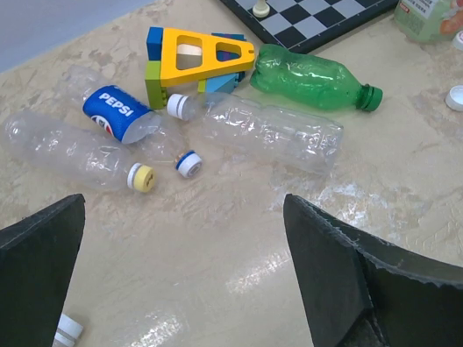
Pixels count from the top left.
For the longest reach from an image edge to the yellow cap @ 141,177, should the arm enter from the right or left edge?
Right.

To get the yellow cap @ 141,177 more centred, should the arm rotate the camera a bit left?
Yes.

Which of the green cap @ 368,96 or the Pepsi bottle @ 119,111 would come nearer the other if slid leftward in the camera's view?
The green cap.

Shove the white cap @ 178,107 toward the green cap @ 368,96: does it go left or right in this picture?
Right.

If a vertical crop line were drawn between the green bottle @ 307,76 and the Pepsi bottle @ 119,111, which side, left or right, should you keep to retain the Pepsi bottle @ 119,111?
Left.

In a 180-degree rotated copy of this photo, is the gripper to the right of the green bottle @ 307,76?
Yes.

